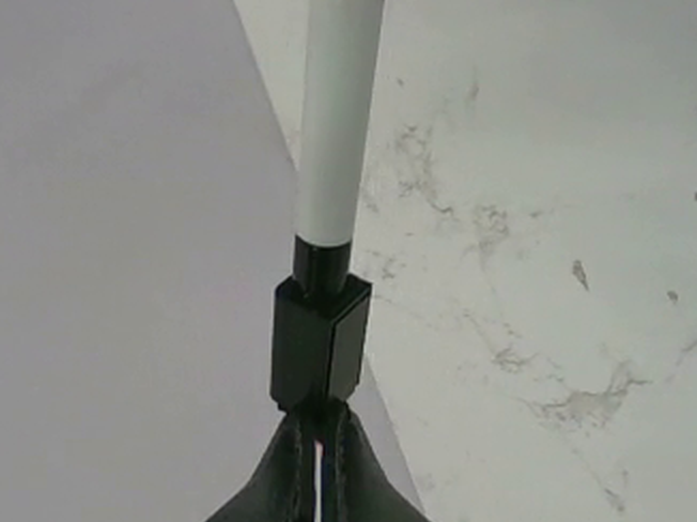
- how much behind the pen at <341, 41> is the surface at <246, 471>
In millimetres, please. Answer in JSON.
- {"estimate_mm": 324}
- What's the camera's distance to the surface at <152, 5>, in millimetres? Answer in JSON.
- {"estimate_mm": 388}
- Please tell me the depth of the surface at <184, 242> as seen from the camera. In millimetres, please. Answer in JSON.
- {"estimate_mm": 405}
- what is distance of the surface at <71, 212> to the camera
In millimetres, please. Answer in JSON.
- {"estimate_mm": 371}
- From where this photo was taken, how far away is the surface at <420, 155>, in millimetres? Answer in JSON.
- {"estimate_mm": 351}
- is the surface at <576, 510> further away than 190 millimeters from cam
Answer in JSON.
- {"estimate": true}
